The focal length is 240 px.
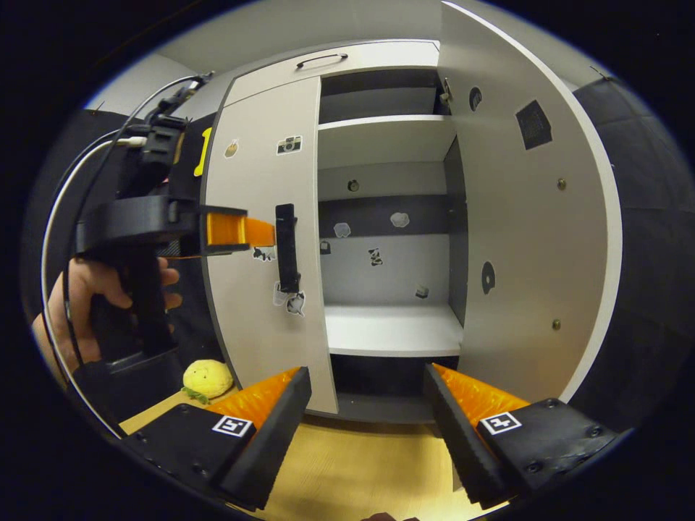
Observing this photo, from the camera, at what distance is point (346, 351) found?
390 millimetres

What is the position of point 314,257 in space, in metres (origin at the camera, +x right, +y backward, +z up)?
(-0.051, -0.353, 0.006)

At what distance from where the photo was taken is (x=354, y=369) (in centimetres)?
59.6

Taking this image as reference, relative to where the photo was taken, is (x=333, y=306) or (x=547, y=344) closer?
(x=547, y=344)

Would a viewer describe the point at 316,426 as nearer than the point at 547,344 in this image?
No

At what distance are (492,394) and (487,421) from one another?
0.104ft

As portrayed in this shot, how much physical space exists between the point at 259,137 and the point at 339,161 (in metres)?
0.270

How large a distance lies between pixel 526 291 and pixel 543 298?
2.7 centimetres

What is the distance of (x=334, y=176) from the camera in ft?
2.074

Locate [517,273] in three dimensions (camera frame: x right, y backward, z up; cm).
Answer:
(14.6, -16.0, -1.2)

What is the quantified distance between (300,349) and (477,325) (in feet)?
0.982

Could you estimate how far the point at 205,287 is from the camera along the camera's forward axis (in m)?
0.408

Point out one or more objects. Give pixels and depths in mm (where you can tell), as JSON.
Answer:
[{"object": "handle", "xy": [287, 246], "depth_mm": 325}, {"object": "wooden table", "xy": [350, 470]}, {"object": "yellow plush toy", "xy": [208, 378], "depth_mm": 559}, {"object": "shoe cabinet", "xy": [378, 65]}]

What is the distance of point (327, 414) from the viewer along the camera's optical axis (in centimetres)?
40.8

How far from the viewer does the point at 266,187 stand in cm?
35.9

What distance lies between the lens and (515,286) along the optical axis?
165mm

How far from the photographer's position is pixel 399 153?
0.510 metres

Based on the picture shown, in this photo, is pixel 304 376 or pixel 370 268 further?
pixel 370 268
